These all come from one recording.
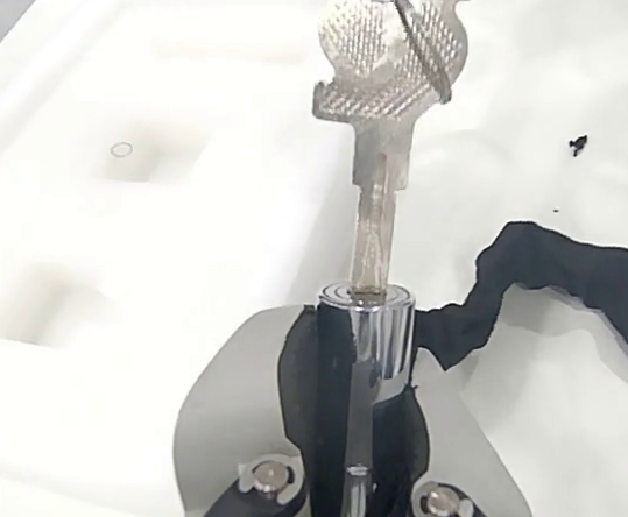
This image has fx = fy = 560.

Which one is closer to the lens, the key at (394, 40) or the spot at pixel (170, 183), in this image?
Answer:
The key at (394, 40).
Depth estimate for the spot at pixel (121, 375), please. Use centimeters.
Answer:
19.7 cm.
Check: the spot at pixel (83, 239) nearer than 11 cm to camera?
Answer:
No.
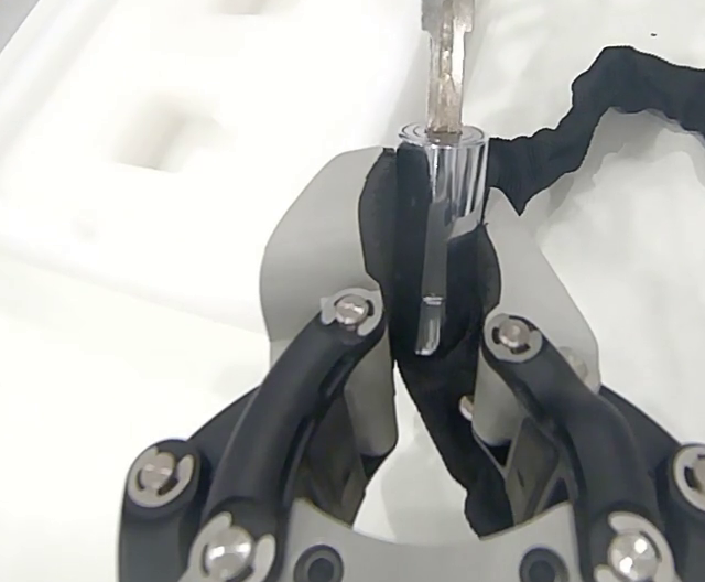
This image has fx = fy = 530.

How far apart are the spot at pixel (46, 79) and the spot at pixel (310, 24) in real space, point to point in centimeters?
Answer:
13.2 cm.
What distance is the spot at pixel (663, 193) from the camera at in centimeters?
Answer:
18.4 cm.
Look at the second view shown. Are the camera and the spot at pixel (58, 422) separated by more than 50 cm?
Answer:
No.
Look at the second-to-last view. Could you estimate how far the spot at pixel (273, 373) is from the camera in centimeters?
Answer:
9.0 cm.
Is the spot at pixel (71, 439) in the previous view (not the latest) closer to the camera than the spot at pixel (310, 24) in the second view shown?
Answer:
Yes.
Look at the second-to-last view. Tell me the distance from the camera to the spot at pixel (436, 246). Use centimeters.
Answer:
25.6 cm.
